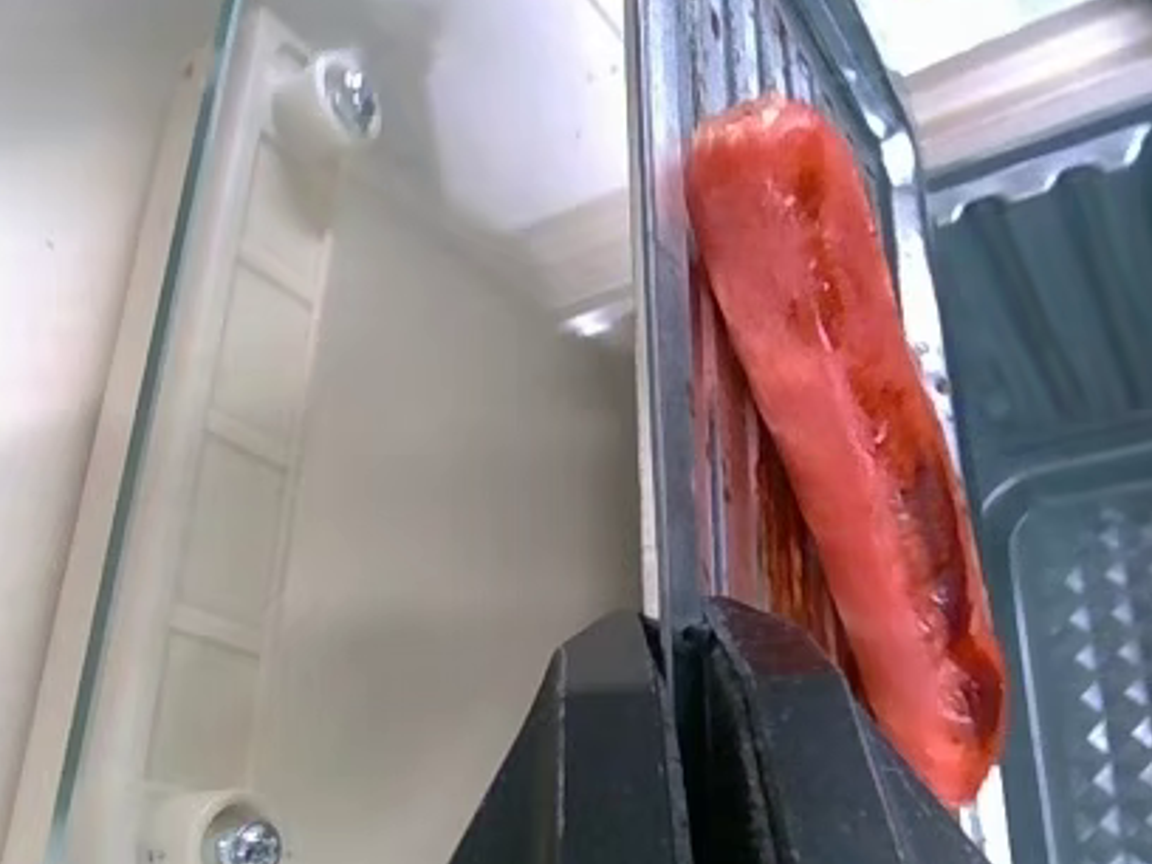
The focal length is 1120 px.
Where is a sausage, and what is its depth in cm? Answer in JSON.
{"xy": [780, 213], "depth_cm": 11.0}
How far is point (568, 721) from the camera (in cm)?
7.3
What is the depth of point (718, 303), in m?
0.120
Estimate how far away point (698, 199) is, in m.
0.115
